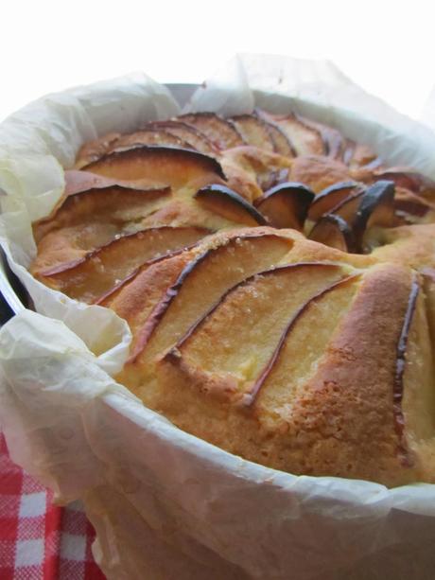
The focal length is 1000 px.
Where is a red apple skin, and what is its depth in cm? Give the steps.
Location: (231, 200)
Endpoints: (201, 187), (267, 221)
Size in pixels = sqrt((267 - 201)^2 + (221 - 187)^2) = 74 px
True size ≈ 2.9 cm
Distance from the camera = focal length * true size / size in pixels = 1000 * 2.9 / 74 = 39.2 cm
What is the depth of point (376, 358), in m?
0.335
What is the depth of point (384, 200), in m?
0.420
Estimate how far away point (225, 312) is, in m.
0.344
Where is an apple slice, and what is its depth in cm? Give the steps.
Location: (402, 369)
Endpoints: (404, 462), (413, 274)
Size in pixels = sqrt((413 - 404)^2 + (462 - 274)^2) = 188 px
True size ≈ 6.2 cm
Distance from the camera = focal length * true size / size in pixels = 1000 * 6.2 / 188 = 33.0 cm
